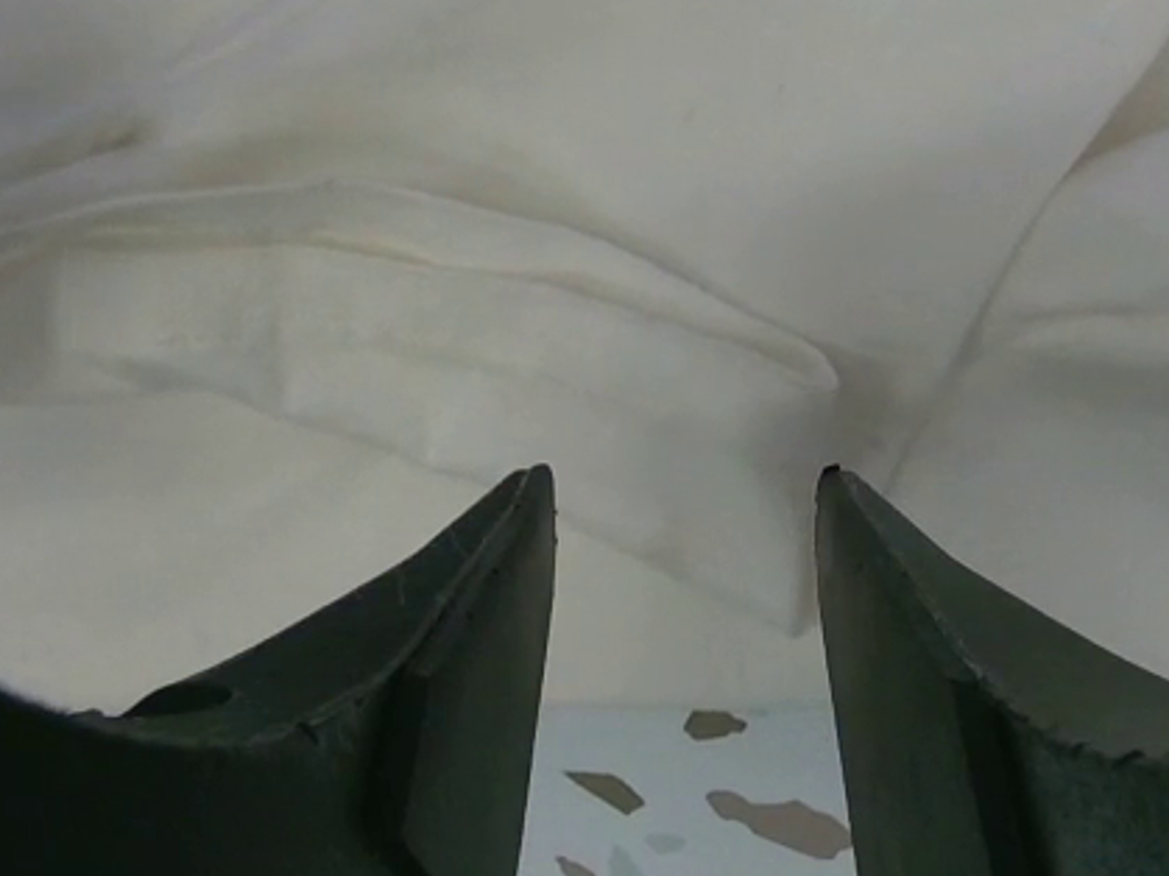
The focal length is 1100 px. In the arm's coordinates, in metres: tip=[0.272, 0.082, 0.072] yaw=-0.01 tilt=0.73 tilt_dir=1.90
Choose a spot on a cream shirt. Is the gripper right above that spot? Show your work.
Cream shirt: pixel (615, 15)
Going straight down, the gripper lands at: (780, 400)
Offset right in the image ≈ -0.031 m
Offset up in the image ≈ 0.071 m
Image right, in the arm's axes = (cos(yaw), sin(yaw)) = (cos(-0.01), sin(-0.01)) = (1.000, -0.010)
Image up, in the arm's axes = (-sin(yaw), cos(yaw)) = (0.010, 1.000)
Move = offset right * image right + offset up * image up = -0.031 * (1.000, -0.010) + 0.071 * (0.010, 1.000) = (-0.030, 0.071) m
New position = tip + move = (0.272, 0.082) + (-0.030, 0.071) = (0.242, 0.153) m
Length of the move = sqrt((-0.030)^2 + 0.071^2) = 0.077 m
Lined up (within 0.02 m)? 0.077 >= 0.02, so no
